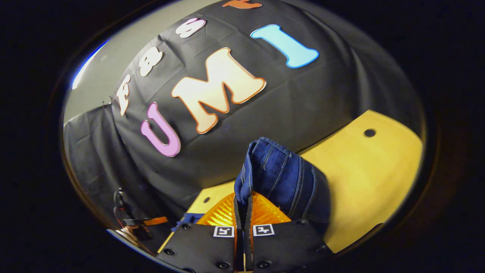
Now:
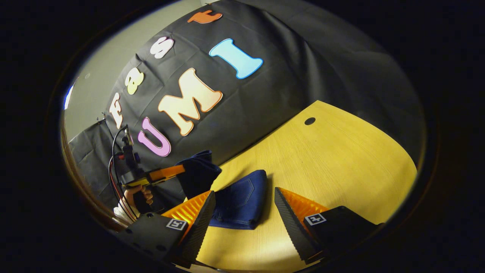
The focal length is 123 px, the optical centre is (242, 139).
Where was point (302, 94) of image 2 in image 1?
[354, 101]
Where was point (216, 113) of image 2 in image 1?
[253, 107]
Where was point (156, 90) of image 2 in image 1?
[174, 72]
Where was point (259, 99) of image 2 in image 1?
[309, 98]
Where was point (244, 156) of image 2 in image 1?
hidden
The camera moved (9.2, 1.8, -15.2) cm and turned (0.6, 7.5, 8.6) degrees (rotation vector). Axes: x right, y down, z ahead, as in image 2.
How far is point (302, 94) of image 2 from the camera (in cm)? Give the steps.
Same point in image 1: (354, 101)
Lens distortion: too large to triangulate
Depth by eye ≈ 56.1 cm
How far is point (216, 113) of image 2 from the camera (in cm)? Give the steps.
Same point in image 1: (253, 107)
Lens distortion: too large to triangulate
Depth by eye ≈ 62.7 cm
